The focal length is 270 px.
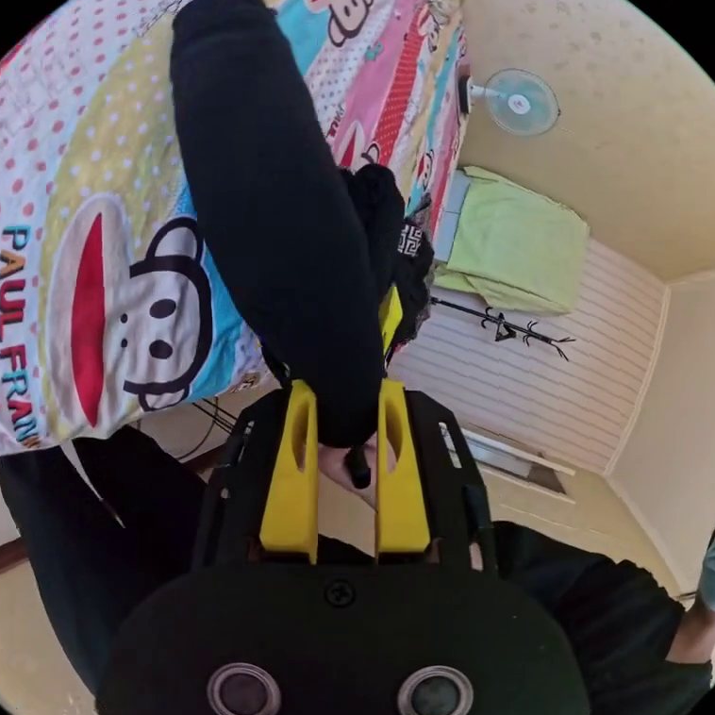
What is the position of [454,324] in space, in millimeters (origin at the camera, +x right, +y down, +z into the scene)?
(904, -325, 2402)

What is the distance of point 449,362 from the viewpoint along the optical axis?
2.455 m

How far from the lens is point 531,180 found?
1.637 metres

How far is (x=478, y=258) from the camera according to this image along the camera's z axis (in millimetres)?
1900

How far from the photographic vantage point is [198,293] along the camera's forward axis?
23.1 centimetres

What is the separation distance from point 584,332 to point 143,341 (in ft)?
9.741

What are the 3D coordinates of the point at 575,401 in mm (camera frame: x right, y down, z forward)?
(2158, 370, 2074)

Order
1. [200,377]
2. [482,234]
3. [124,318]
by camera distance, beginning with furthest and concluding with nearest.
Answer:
[482,234] → [200,377] → [124,318]

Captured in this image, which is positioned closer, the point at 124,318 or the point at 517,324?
the point at 124,318

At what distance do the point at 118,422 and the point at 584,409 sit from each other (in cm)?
314.7

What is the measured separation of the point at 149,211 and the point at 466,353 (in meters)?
2.520

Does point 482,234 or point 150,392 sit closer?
point 150,392

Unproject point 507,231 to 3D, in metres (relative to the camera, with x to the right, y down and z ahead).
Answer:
(1.181, -1.020, 1.799)

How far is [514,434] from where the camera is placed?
2.288 metres

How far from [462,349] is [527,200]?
145.6 cm

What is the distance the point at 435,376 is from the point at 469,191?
5.538ft

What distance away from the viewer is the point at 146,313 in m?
0.182

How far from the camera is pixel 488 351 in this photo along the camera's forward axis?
2.304 m

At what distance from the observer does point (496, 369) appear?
2.292m

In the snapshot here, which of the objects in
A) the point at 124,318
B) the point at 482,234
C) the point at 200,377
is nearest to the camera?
the point at 124,318

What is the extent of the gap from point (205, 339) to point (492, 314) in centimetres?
240.8

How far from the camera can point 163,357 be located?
20.7 centimetres

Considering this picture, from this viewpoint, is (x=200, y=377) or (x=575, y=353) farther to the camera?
(x=575, y=353)
